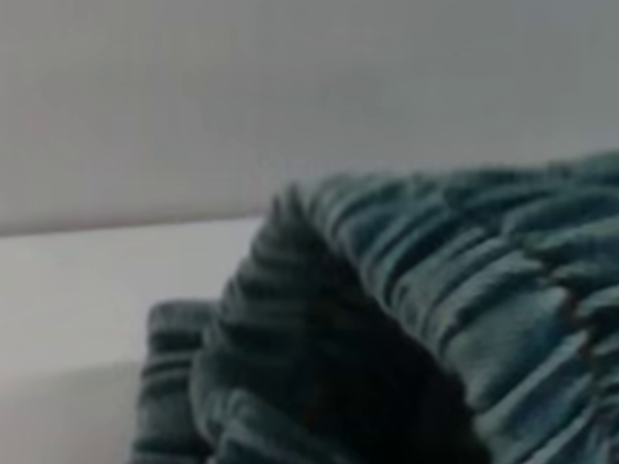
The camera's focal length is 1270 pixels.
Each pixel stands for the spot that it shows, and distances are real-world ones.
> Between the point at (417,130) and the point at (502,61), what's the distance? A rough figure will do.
About 3 cm, straight-line.
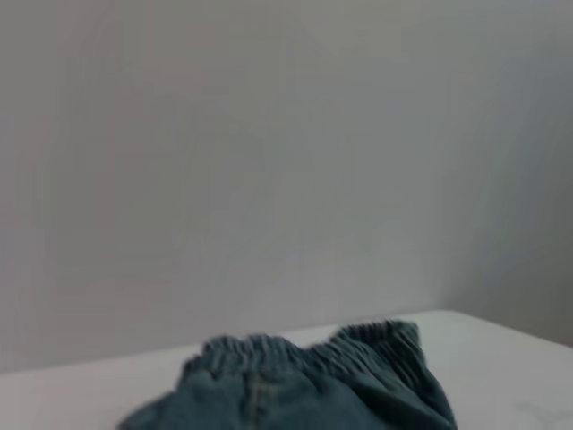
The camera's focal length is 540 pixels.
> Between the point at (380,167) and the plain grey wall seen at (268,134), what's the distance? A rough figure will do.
About 17 cm, straight-line.
